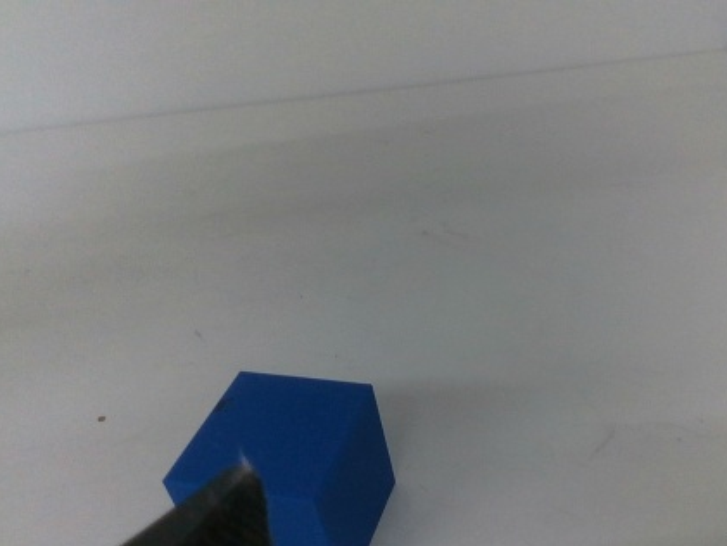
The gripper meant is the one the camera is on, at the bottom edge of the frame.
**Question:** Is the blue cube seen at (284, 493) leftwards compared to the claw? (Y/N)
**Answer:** Y.

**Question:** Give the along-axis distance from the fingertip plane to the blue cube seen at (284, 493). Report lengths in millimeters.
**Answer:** About 90 mm.

